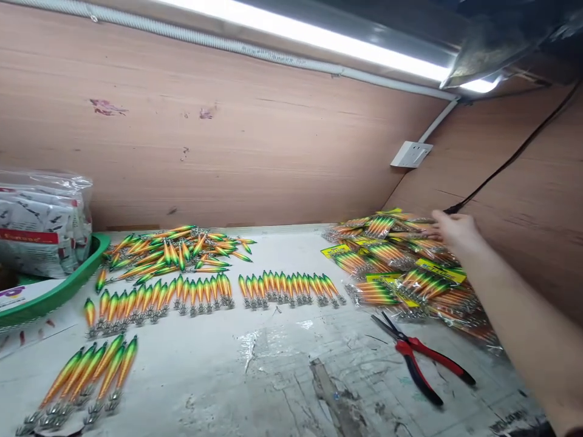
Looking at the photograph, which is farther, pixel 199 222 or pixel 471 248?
pixel 199 222

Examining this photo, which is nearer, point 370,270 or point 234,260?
point 234,260

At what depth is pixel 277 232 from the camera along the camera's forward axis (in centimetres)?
70.0

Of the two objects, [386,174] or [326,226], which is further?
[326,226]

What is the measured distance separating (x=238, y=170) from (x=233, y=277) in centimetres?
35.3

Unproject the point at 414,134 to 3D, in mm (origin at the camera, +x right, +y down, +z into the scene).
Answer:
(338, -311, 589)

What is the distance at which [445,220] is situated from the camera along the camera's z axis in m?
0.402

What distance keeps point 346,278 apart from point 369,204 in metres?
0.404

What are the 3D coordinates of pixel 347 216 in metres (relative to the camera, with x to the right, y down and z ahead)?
(0.211, -0.009, 0.775)

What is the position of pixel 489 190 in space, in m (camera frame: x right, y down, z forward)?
(0.470, -0.089, 0.528)

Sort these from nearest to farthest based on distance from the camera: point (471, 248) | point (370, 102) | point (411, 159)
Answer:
point (471, 248), point (370, 102), point (411, 159)

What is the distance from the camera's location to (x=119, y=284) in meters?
0.373

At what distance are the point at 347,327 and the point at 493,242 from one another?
0.486 meters

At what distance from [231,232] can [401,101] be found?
0.629 meters

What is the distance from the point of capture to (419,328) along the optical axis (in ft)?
1.449

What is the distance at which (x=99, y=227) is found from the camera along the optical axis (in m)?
0.436

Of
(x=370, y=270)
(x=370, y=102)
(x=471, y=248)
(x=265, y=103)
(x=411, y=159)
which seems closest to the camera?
(x=471, y=248)

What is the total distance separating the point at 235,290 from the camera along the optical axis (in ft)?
1.371

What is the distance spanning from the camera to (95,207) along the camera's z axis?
1.312ft

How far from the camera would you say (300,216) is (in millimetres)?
664

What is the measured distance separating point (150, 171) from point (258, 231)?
1.228ft

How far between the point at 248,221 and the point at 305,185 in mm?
223

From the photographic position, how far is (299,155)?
0.501 meters
